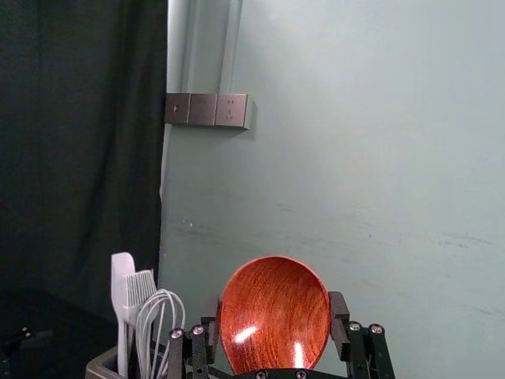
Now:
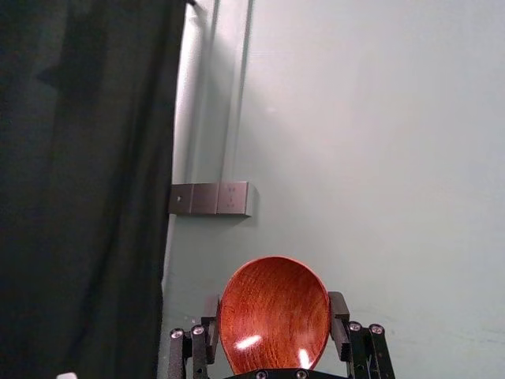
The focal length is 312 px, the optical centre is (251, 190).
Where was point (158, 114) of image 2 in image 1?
[149, 13]
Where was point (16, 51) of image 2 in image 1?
out of view
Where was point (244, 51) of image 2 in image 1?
out of view
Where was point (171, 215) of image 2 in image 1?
[167, 124]
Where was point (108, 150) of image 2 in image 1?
[99, 51]
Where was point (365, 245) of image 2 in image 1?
[357, 160]
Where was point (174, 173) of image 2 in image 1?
[169, 78]
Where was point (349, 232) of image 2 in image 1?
[343, 148]
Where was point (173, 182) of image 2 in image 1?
[169, 91]
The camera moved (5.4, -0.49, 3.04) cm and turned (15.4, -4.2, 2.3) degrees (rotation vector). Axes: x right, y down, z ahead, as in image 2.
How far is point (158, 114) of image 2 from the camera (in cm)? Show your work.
In image 1: (149, 13)
Lens distortion: small
With the camera's turn undone = (149, 13) rotated by (-15.4, 4.2, -2.3) degrees = (178, 117)
Shift in x = 178 - 158 = 20 px
Pixels from centre = 178 - 251 = -73 px
Depth = (focal length * move right - pixels from centre * move ahead) / shift = (312 * 5.4 - (-73) * 3.04) / 20 = (1684.8 - (-221.92)) / 20 = 1906.72 / 20 = 95.3 cm
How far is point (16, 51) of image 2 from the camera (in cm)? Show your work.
In image 1: out of view, so can't triangulate
Estimated depth: about 69.9 cm
